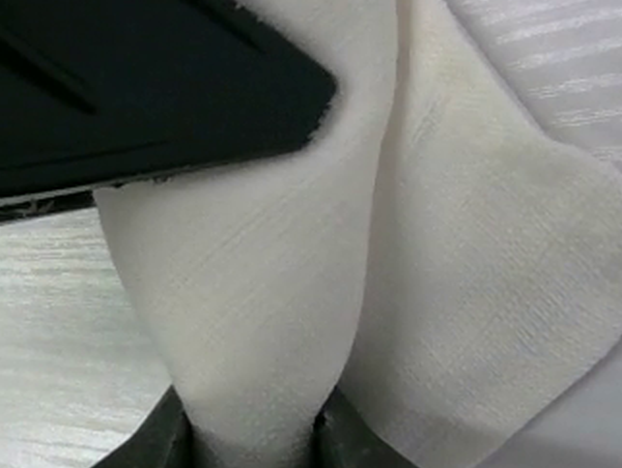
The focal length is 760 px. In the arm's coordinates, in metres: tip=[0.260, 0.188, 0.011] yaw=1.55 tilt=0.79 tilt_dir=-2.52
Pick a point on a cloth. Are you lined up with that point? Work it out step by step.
Cloth: at (445, 260)
Spot straight below the gripper: (279, 386)
Offset right in the picture ~ 0.034 m
Offset up in the picture ~ 0.031 m
Picture right, in the arm's axes = (cos(yaw), sin(yaw)) = (cos(1.55), sin(1.55)) = (0.021, 1.000)
Picture up, in the arm's axes = (-sin(yaw), cos(yaw)) = (-1.000, 0.021)
Move = offset right * picture right + offset up * picture up = 0.034 * (0.021, 1.000) + 0.031 * (-1.000, 0.021) = (-0.030, 0.035) m
Target = tip + move = (0.260, 0.188) + (-0.030, 0.035) = (0.230, 0.223) m
Distance to move = sqrt((-0.030)**2 + 0.035**2) = 0.046 m
Lined up (within 0.02 m)? 0.046 >= 0.02, so no
